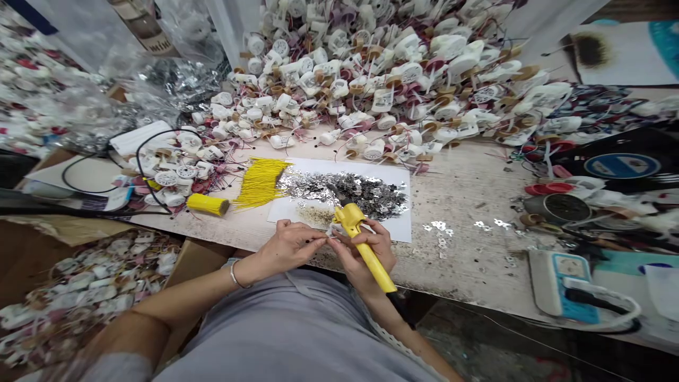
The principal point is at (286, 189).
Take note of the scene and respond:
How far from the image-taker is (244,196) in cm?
38.3

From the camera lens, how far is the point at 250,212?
1.226 ft

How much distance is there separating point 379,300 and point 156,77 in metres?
0.76

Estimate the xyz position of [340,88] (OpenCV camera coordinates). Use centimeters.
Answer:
(12.0, -29.7, 36.5)

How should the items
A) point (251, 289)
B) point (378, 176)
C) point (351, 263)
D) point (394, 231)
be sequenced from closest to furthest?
point (351, 263)
point (251, 289)
point (394, 231)
point (378, 176)

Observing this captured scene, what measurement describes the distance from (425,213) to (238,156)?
458 mm

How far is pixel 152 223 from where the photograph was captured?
39.4 centimetres

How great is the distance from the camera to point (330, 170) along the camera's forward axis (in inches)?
15.16

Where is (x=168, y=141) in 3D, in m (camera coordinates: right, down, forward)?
(-0.304, -0.168, 0.427)

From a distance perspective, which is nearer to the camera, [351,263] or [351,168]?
[351,263]

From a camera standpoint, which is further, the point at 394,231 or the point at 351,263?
the point at 394,231

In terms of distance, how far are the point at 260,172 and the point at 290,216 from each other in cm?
15.2

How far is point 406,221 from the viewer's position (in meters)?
0.33

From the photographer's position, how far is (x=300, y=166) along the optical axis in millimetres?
400

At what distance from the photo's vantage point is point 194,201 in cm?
35.3

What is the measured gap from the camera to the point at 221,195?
39.8 centimetres

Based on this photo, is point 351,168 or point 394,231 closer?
point 394,231

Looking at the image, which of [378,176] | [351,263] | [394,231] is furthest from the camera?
[378,176]

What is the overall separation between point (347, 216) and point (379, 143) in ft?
0.84

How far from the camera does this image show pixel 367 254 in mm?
217

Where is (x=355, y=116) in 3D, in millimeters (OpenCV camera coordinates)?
(160, -224, 379)

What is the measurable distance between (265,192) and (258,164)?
0.10m

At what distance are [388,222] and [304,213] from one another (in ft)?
0.55
